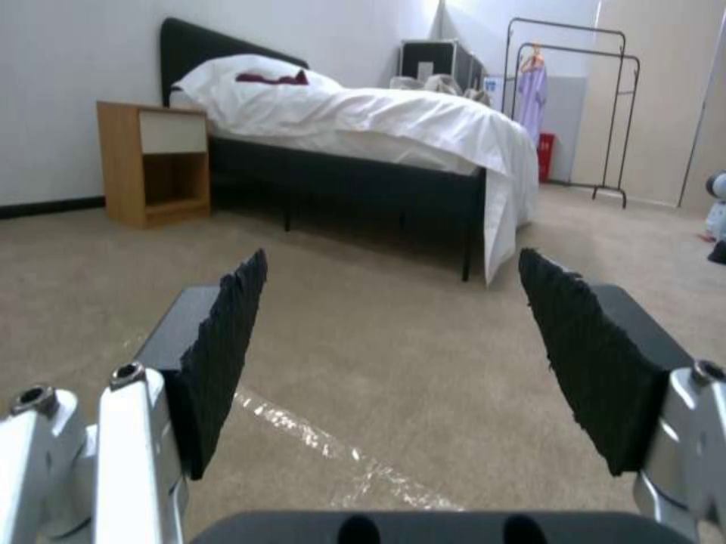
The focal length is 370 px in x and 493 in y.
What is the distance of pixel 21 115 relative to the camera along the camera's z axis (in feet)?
5.571

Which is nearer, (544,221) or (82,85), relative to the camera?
(82,85)

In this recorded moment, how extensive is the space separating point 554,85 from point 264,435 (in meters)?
5.895

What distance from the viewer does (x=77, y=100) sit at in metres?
1.881

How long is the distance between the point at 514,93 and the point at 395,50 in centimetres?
179.5

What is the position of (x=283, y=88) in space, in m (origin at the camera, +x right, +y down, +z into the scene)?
(-0.418, -0.708, 1.909)

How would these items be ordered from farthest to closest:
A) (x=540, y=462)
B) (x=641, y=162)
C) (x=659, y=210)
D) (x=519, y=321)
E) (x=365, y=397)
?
(x=641, y=162), (x=659, y=210), (x=519, y=321), (x=365, y=397), (x=540, y=462)

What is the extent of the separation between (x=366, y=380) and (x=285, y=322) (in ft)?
1.070

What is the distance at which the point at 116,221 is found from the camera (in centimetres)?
183.6

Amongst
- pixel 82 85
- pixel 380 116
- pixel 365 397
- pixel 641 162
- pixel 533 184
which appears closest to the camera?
pixel 365 397

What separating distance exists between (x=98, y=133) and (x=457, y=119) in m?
1.882

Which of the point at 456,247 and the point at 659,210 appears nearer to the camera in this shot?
the point at 456,247

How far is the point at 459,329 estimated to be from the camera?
1.160 metres

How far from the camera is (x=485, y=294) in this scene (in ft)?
4.692

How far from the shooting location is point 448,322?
1185 millimetres

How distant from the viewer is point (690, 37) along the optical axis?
4.356m

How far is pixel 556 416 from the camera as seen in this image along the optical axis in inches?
32.54

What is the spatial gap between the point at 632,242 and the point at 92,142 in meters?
3.336

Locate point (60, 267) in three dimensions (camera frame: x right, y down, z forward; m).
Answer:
(-1.070, -0.007, 1.287)

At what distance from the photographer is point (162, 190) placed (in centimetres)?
208.5

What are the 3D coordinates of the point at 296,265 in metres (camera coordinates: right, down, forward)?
(-0.277, -0.015, 1.511)

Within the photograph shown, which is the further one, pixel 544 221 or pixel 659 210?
pixel 659 210

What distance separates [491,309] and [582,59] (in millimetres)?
5118
